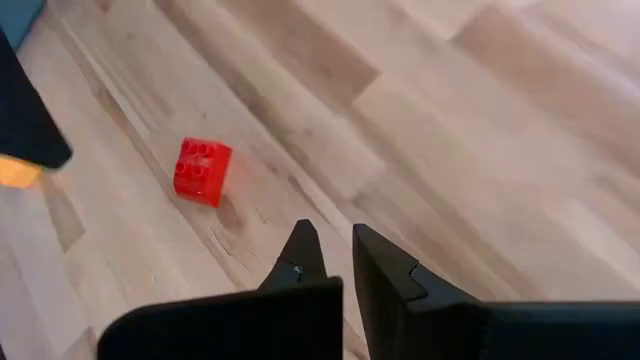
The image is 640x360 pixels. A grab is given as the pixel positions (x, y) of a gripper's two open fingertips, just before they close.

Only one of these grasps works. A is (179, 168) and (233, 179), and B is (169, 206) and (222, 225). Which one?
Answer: A

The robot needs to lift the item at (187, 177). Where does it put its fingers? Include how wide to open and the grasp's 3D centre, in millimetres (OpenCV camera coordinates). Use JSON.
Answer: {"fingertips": [[205, 220], [207, 128]], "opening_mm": 74, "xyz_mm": [-93, -6, 252]}

